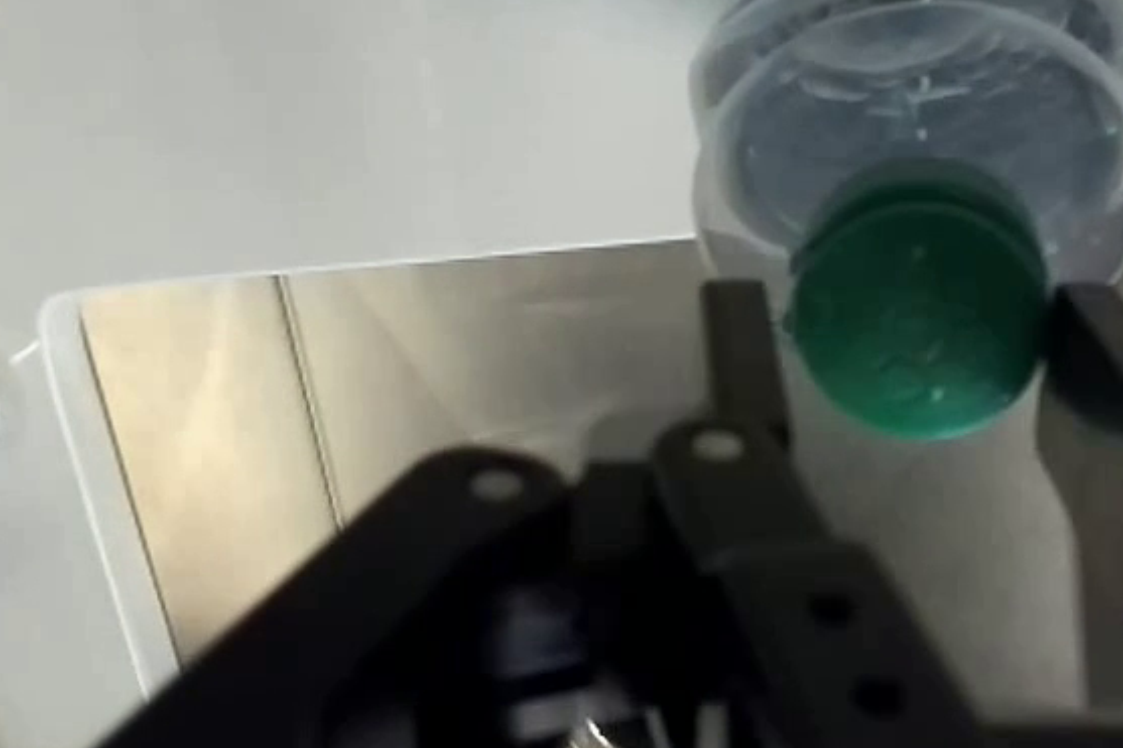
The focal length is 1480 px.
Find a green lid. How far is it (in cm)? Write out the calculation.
Pixel: (920, 319)
Opposite edges: (905, 437), (928, 180)
Apparent size = sqrt((928 - 905)^2 + (437 - 180)^2) = 258 px
True size: about 3.1 cm
Depth = focal length * true size / apparent size = 1480 * 3.1 / 258 = 17.8 cm
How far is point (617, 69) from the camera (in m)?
0.402
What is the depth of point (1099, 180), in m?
0.207
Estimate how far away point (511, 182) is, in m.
0.418
